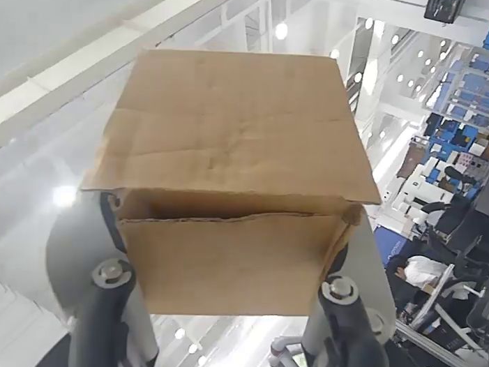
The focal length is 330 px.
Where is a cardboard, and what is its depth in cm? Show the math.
Pixel: (237, 162)
Opposite edges: (85, 179), (376, 187)
Size in pixels = √((376 - 85)² + (187 - 179)²) = 291 px
True size ≈ 8.6 cm
Depth = focal length · true size / size in pixels = 330 · 8.6 / 291 = 9.8 cm
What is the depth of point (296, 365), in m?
3.18
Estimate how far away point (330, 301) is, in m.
0.09
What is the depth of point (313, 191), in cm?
9.6
